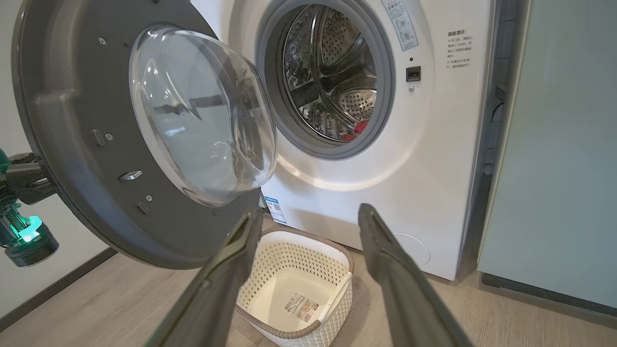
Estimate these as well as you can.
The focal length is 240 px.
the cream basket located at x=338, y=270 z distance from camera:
58.4 cm.
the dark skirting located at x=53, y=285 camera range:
85.5 cm.
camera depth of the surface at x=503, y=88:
34.0 cm.
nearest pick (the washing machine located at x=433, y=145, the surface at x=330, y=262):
The washing machine located at x=433, y=145.
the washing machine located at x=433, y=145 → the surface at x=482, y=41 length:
16.6 cm.
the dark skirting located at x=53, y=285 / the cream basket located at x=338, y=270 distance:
111.9 cm.
